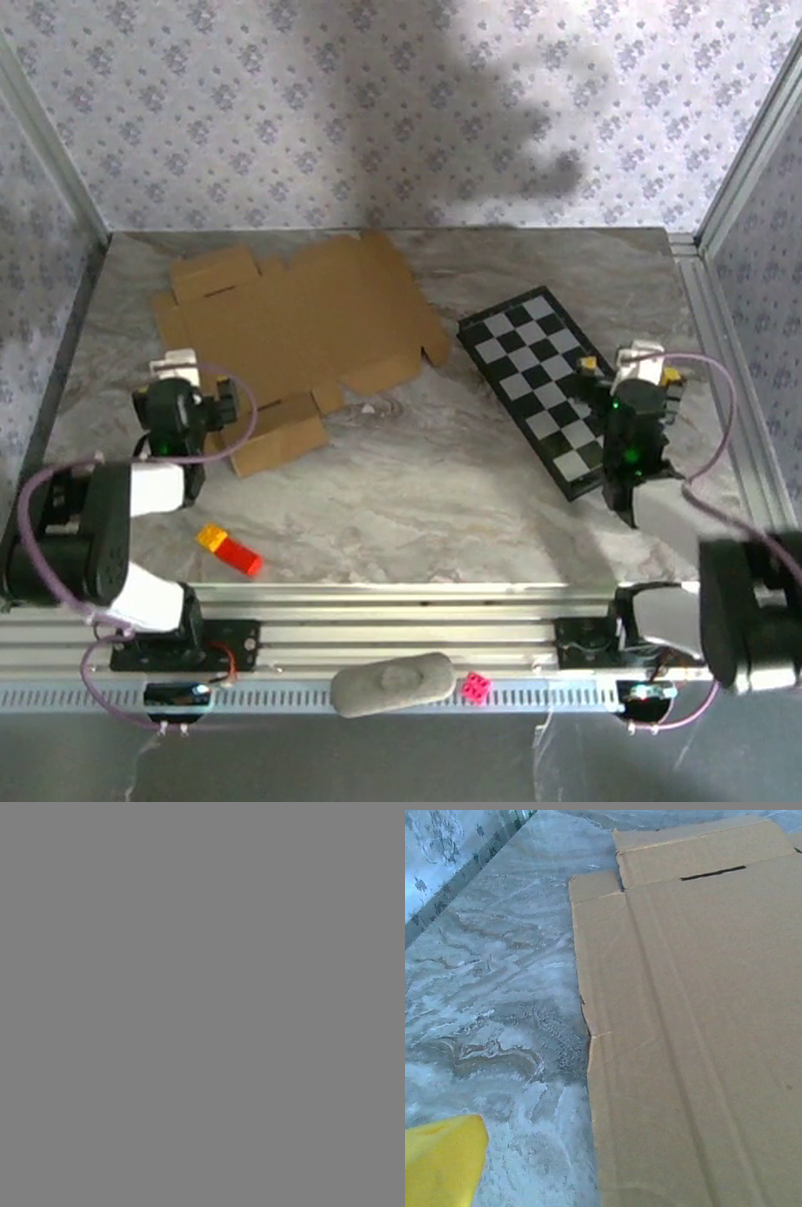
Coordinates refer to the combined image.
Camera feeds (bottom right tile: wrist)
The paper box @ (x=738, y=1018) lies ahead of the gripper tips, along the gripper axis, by 4 in.
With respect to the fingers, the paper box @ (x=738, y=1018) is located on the right.
